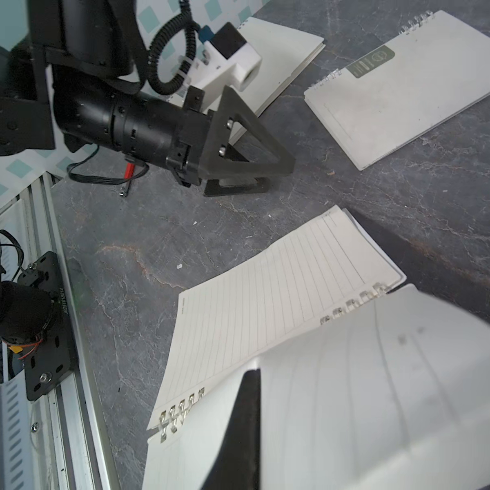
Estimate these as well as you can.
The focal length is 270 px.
Prompt: If this photo were turned upside down, which would then appear lower in it: the notebook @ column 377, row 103 or the lined page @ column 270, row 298?
a. the lined page b. the notebook
Response: b

Prompt: To guard the lined page against a sideways collision with the notebook, on which side of the lined page should a bumper go, left or right?
a. right b. left
Response: a

Prompt: Were the notebook exchanged with an item placed at the very middle of the picture, in which direction, left or right, would the notebook be carried?
a. right b. left
Response: b

Prompt: If detections are sorted by top-left-origin y in ascending order, which comes first, the lined page or the notebook?
a. the lined page b. the notebook
Response: b

